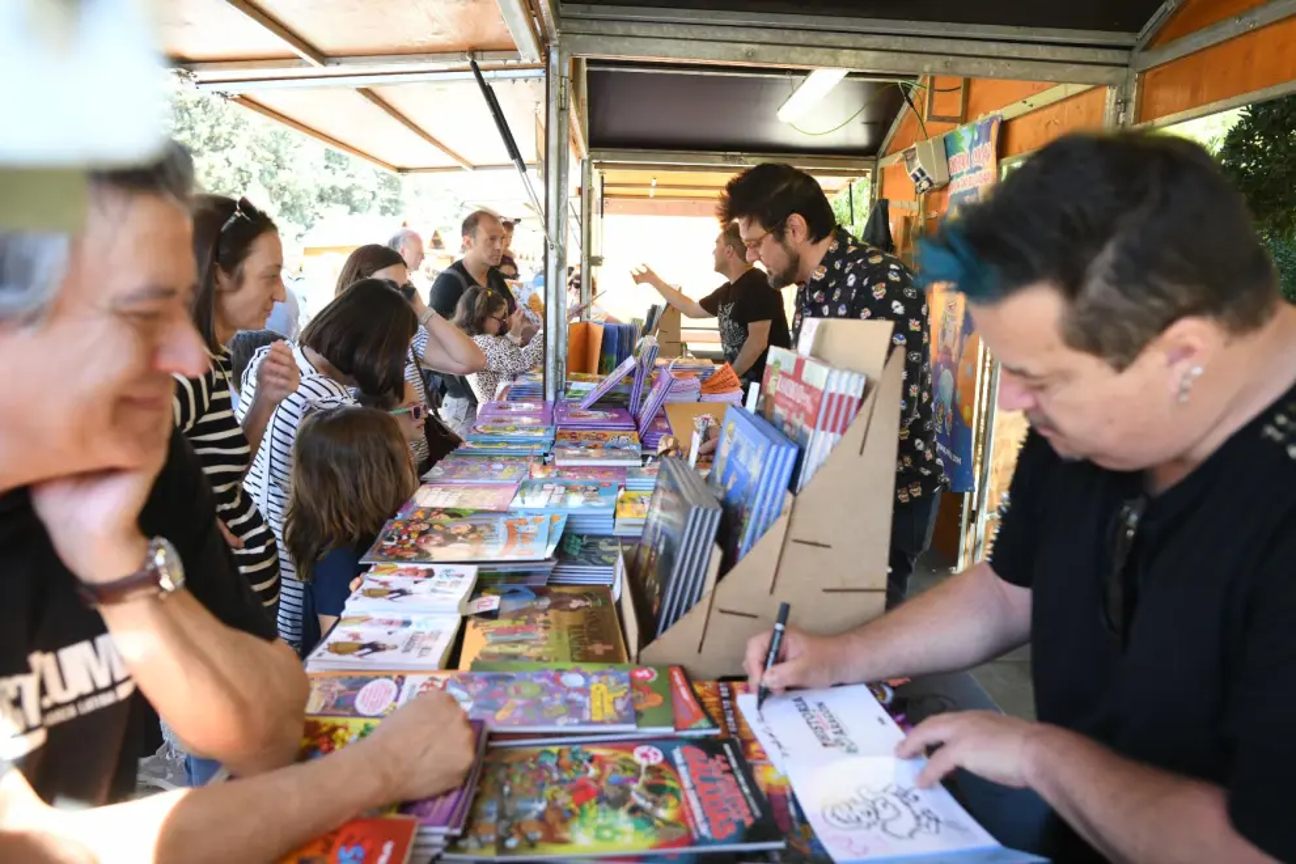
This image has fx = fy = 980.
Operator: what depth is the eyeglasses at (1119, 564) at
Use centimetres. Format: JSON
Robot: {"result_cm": 87.5}
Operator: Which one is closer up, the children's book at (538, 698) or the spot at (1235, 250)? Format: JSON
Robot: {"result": "spot at (1235, 250)"}
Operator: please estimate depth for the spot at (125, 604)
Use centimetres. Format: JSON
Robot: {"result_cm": 79.3}
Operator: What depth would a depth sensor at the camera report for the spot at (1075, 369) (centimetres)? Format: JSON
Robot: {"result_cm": 80.6}
